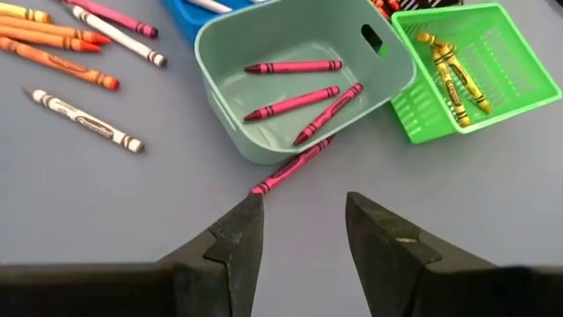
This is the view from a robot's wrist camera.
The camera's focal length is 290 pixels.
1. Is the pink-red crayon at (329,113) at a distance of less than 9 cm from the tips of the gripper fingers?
nope
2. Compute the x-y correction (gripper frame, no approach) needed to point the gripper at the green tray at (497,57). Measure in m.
0.215 m right, 0.049 m up
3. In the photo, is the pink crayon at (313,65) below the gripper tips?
nope
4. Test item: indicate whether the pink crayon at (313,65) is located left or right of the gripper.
right
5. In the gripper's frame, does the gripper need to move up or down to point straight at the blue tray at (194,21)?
up
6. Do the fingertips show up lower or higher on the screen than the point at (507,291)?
higher
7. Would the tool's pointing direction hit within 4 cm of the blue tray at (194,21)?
nope
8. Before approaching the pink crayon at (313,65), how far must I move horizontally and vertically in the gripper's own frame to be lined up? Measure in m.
0.019 m right, 0.043 m up
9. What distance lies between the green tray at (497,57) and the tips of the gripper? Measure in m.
0.310 m
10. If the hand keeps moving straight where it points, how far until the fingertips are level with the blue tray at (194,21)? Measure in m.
0.139 m
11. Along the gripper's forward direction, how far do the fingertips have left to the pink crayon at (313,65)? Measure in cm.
17.6 cm
